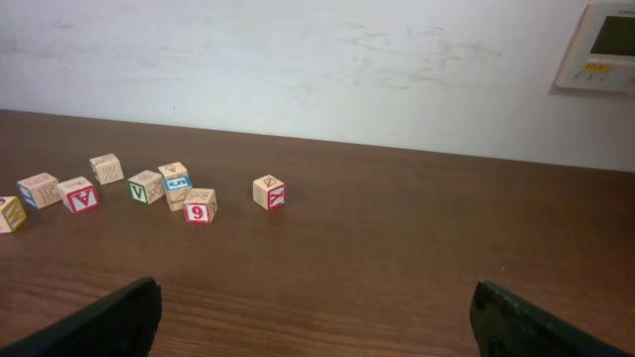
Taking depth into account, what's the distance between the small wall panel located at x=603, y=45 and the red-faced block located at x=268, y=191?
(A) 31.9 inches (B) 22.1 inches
(B)

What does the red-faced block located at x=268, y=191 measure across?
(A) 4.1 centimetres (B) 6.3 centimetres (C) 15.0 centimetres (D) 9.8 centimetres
(A)

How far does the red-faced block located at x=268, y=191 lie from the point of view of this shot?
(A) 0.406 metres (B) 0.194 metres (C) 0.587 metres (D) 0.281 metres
(A)

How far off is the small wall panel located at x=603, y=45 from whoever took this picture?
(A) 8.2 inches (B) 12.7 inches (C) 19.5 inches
(C)

